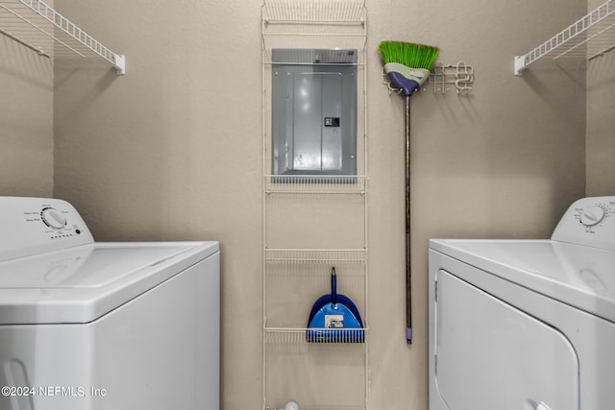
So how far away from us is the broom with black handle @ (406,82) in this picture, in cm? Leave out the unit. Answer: 148
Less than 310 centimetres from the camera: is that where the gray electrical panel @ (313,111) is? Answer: yep
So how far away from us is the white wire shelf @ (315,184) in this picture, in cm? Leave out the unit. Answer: 154
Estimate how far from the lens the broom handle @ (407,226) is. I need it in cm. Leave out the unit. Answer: 150
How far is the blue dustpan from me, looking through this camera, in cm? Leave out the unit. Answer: 146
